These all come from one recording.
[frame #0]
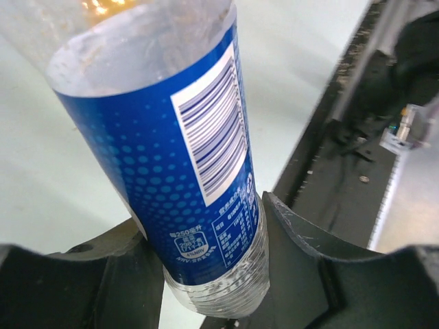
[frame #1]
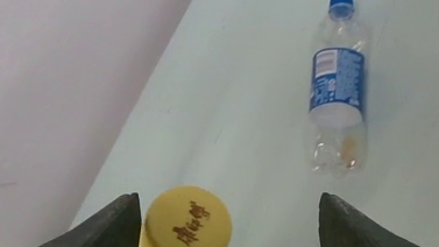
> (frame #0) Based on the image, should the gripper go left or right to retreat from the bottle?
right
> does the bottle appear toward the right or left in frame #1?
right
